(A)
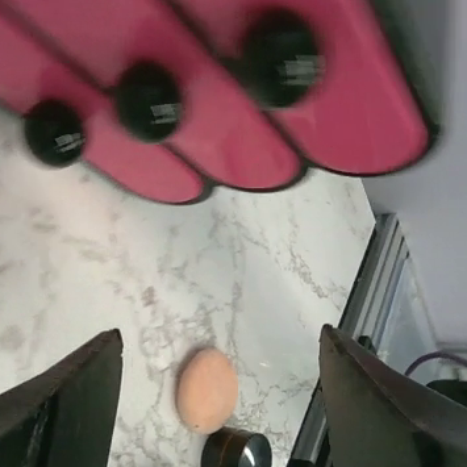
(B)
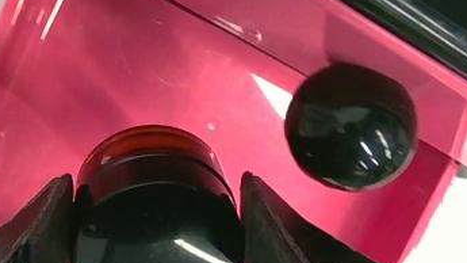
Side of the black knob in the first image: left.
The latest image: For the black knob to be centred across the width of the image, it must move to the left.
